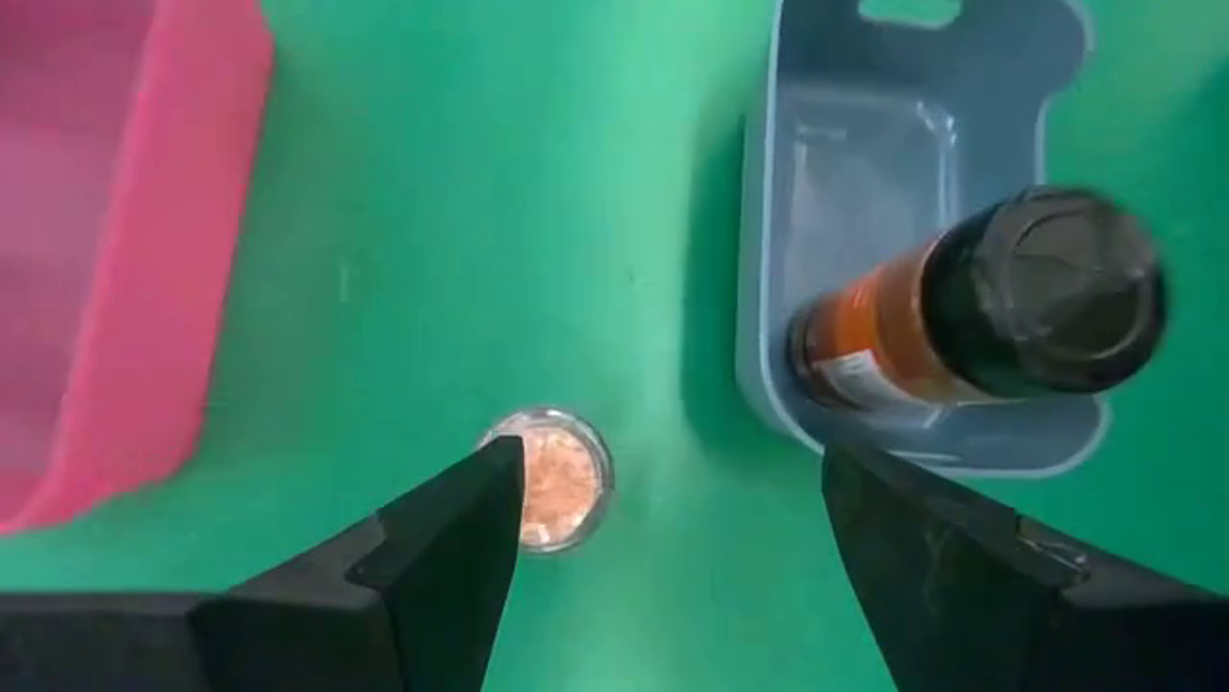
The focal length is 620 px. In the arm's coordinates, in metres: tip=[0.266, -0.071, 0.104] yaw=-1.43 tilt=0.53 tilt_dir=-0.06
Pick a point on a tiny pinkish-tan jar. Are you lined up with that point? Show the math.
Tiny pinkish-tan jar: pixel (552, 477)
Spot straight below the gripper: (612, 460)
Error right in the picture: about -0.022 m
Error up in the picture: about -0.004 m
Picture right, in the arm's axes = (cos(yaw), sin(yaw)) = (cos(-1.43), sin(-1.43)) = (0.140, -0.990)
Picture up, in the arm's axes = (-sin(yaw), cos(yaw)) = (0.990, 0.140)
Move = error right * picture right + error up * picture up = -0.022 * (0.140, -0.990) + (-0.004) * (0.990, 0.140) = (-0.007, 0.021) m
Goal = tip + move = (0.266, -0.071) + (-0.007, 0.021) = (0.259, -0.050) m
Distance to move = sqrt((-0.007)^2 + 0.021^2) = 0.022 m
Lined up (within 0.02 m)? 0.022 >= 0.02, so no
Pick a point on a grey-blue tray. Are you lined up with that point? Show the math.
Grey-blue tray: pixel (807, 229)
Spot straight below the gripper: (612, 460)
Error right in the picture: about 0.073 m
Error up in the picture: about 0.086 m
Picture right, in the arm's axes = (cos(yaw), sin(yaw)) = (cos(-1.43), sin(-1.43)) = (0.140, -0.990)
Picture up, in the arm's axes = (-sin(yaw), cos(yaw)) = (0.990, 0.140)
Move = error right * picture right + error up * picture up = 0.073 * (0.140, -0.990) + 0.086 * (0.990, 0.140) = (0.095, -0.060) m
Goal = tip + move = (0.266, -0.071) + (0.095, -0.060) = (0.361, -0.131) m
Distance to move = sqrt(0.095^2 + (-0.060)^2) = 0.112 m
Lined up (within 0.02 m)? 0.112 >= 0.02, so no
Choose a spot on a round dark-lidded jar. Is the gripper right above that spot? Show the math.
Round dark-lidded jar: pixel (980, 306)
Spot straight below the gripper: (612, 460)
Error right in the picture: about 0.064 m
Error up in the picture: about 0.031 m
Picture right, in the arm's axes = (cos(yaw), sin(yaw)) = (cos(-1.43), sin(-1.43)) = (0.140, -0.990)
Picture up, in the arm's axes = (-sin(yaw), cos(yaw)) = (0.990, 0.140)
Move = error right * picture right + error up * picture up = 0.064 * (0.140, -0.990) + 0.031 * (0.990, 0.140) = (0.040, -0.059) m
Goal = tip + move = (0.266, -0.071) + (0.040, -0.059) = (0.306, -0.130) m
Distance to move = sqrt(0.040^2 + (-0.059)^2) = 0.071 m
Lined up (within 0.02 m)? 0.071 >= 0.02, so no
